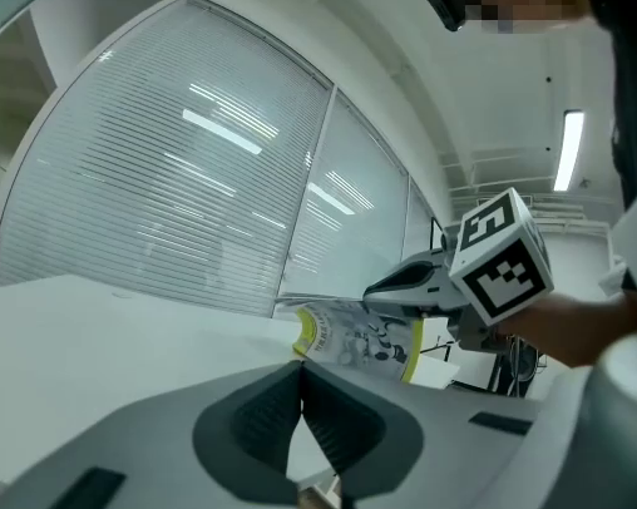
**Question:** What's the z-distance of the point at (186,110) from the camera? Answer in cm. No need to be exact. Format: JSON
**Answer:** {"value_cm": 51}

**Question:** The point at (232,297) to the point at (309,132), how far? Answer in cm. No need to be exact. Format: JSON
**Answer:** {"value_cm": 88}

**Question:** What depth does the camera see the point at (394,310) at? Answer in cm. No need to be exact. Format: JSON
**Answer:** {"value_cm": 21}

